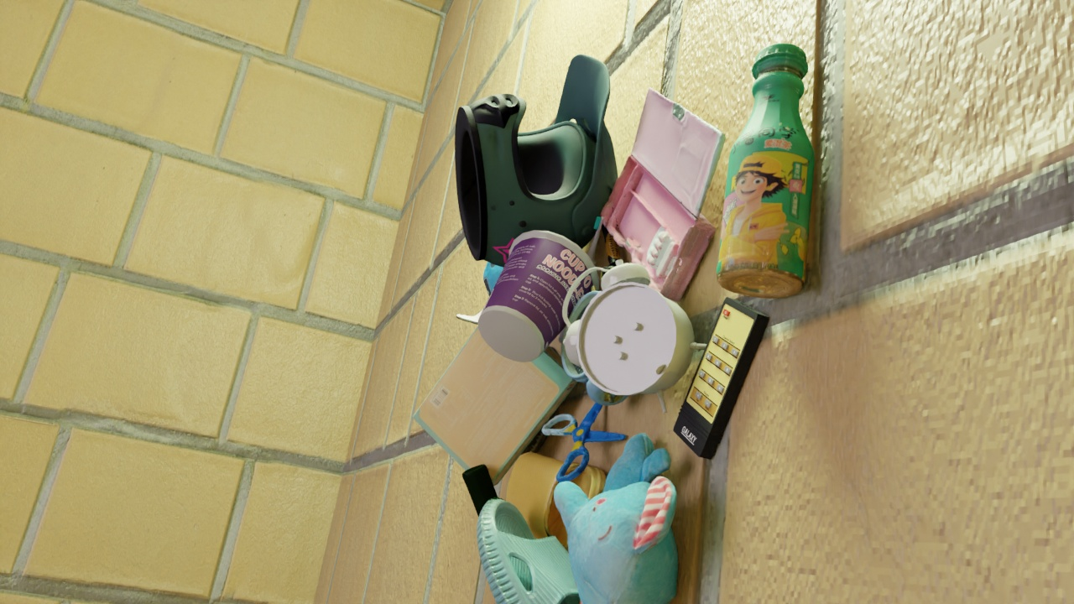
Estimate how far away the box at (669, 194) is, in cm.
83.9
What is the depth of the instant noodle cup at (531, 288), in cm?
91.6
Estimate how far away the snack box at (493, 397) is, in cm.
99.2
